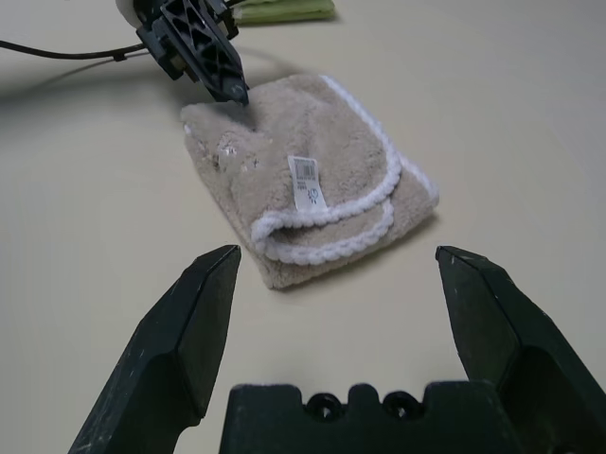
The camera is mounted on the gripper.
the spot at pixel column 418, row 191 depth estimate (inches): 9.7
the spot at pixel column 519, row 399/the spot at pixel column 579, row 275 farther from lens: spot at pixel column 579, row 275
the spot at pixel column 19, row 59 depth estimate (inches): 13.2
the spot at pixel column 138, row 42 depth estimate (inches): 14.9
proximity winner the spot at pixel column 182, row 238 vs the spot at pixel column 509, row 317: spot at pixel column 509, row 317
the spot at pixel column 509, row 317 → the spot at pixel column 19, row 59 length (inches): 16.9
